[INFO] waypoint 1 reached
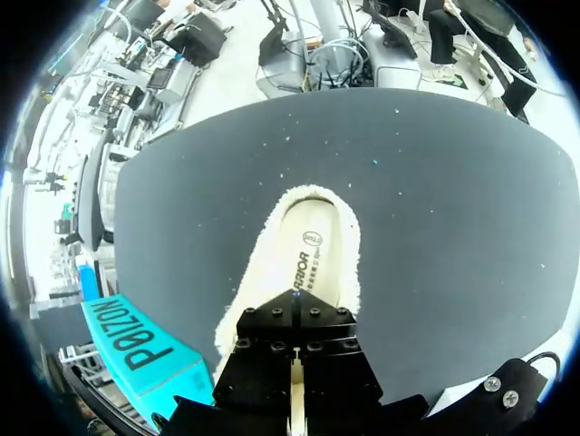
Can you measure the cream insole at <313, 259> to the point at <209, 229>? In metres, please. About 0.152 metres.
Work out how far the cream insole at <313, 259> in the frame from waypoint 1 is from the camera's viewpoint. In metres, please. About 0.144 metres.
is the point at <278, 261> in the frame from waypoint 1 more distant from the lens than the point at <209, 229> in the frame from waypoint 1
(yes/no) No.
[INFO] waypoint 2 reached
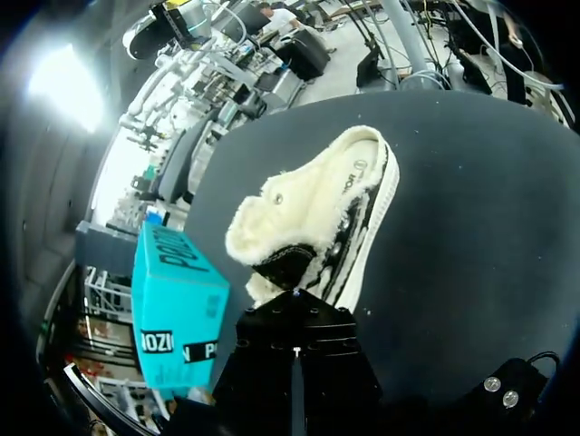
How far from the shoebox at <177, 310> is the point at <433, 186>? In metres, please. About 0.393 metres.
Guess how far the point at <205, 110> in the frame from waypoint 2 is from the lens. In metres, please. About 3.022 metres.
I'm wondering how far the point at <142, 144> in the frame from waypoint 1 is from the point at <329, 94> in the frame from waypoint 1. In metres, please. About 2.266 metres.
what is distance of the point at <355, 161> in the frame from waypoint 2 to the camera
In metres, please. About 0.197 metres.
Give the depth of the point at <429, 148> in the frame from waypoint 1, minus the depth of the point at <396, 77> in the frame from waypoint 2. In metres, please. -0.552 metres.
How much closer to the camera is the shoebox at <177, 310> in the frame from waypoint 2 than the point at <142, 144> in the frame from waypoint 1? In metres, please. 1.227 metres.
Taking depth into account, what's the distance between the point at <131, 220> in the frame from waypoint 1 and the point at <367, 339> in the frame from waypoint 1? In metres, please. About 0.491 metres.
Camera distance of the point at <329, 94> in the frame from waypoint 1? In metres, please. About 0.182 metres.
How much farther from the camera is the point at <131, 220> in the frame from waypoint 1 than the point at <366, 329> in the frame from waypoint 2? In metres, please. 0.152 metres.
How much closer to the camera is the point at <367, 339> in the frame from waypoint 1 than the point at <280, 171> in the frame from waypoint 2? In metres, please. 0.163 metres.
